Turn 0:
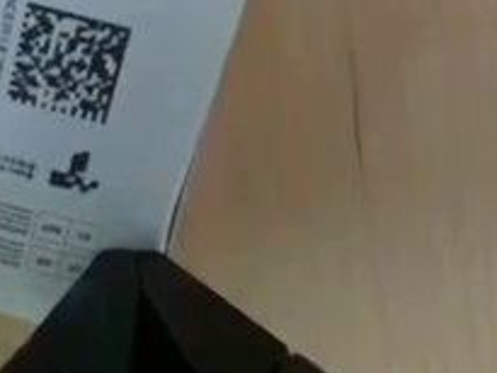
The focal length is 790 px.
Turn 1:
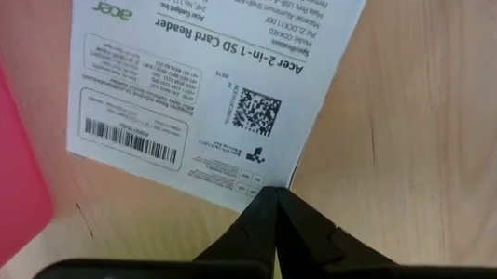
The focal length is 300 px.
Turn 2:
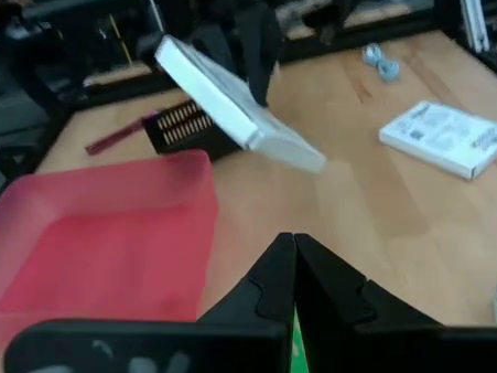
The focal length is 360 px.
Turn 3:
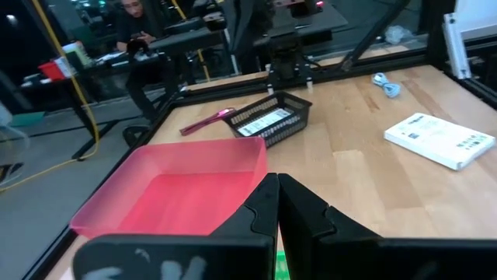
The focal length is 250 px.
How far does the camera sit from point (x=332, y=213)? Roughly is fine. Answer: It's roughly 7 centimetres from the lens.
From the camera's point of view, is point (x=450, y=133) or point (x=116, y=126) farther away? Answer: I think point (x=116, y=126).
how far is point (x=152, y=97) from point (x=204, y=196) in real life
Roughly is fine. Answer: I get 270 centimetres.
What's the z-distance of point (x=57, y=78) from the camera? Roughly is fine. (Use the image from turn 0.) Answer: 10 centimetres from the camera.
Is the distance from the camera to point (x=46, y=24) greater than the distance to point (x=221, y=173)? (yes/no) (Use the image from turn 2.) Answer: yes
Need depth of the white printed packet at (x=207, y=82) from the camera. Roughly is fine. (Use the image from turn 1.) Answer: Roughly 10 centimetres.
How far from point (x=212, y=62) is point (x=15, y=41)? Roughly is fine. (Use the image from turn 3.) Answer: Straight line: 271 centimetres.
